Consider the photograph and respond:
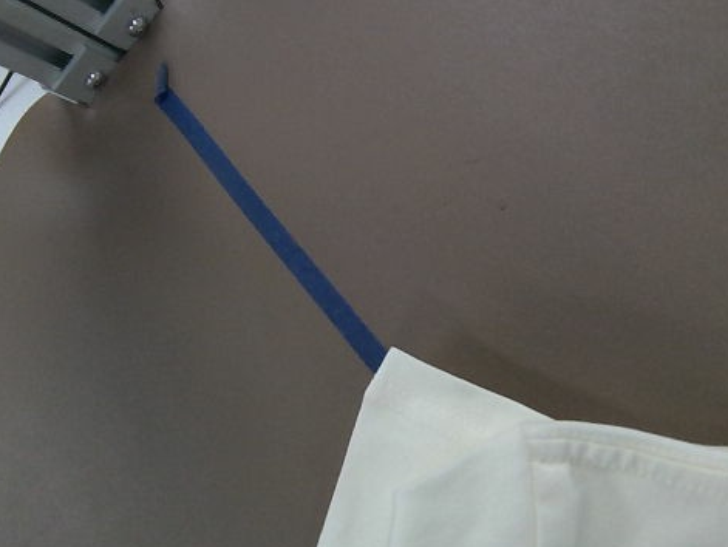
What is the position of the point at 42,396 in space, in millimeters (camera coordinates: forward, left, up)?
(349, 156, -60)

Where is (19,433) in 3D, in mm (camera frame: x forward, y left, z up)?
(353, 170, -79)

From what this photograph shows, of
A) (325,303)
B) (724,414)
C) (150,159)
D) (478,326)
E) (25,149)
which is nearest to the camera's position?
(724,414)

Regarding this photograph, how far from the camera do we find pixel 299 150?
302mm

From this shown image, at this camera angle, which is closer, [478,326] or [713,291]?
[713,291]

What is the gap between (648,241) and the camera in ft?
0.783

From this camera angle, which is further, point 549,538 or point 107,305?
point 107,305

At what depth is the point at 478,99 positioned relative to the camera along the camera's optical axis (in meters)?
0.271

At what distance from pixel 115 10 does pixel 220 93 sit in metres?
0.059

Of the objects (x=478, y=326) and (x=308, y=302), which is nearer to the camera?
(x=478, y=326)

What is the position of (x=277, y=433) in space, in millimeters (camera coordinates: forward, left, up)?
(291, 35, -65)

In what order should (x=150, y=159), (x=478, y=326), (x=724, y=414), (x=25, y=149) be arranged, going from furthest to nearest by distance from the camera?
(x=25, y=149), (x=150, y=159), (x=478, y=326), (x=724, y=414)

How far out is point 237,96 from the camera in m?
0.318

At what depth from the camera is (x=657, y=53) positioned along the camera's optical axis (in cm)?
24.5

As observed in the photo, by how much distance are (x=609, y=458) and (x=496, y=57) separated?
0.489 feet

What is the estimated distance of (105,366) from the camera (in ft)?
1.095

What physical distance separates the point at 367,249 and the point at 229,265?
2.60 inches

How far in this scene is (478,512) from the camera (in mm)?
232

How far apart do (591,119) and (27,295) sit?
281mm

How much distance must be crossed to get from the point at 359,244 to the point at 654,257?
0.110 metres

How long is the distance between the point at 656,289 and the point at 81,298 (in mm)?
257

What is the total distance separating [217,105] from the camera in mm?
323

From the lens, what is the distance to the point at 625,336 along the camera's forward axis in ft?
0.782
